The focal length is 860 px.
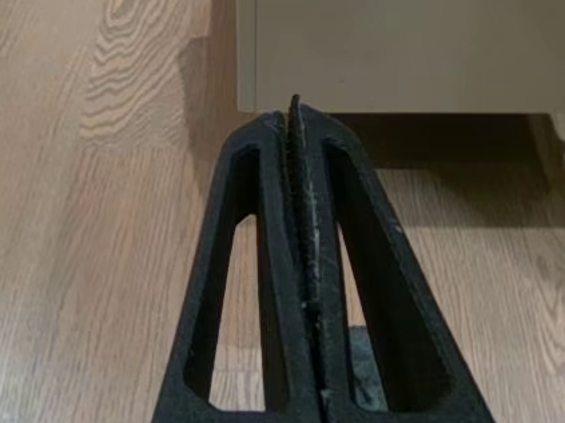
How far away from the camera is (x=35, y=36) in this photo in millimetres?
1176

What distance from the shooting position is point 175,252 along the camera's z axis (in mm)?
961

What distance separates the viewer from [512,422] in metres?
0.846

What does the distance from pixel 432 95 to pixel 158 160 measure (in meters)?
0.334

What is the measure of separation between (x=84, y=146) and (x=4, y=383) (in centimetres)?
32.8

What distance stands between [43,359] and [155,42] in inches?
20.01

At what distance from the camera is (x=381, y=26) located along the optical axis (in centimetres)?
86.4

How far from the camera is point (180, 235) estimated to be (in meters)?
0.973

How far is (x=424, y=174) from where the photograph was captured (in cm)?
104.4

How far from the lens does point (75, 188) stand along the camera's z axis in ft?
3.293

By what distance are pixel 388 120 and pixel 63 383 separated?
20.44 inches

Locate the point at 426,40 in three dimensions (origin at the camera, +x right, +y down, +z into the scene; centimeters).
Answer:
(14.3, -17.8, 88.4)

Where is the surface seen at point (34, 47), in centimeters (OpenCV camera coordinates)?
(-35.1, -23.2, 116.4)

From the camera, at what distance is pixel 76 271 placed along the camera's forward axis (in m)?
0.932

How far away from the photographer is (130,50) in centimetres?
116.8

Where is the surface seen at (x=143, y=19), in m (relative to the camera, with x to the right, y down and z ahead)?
(-0.205, -0.280, 1.212)

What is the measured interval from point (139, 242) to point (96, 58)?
0.330 metres
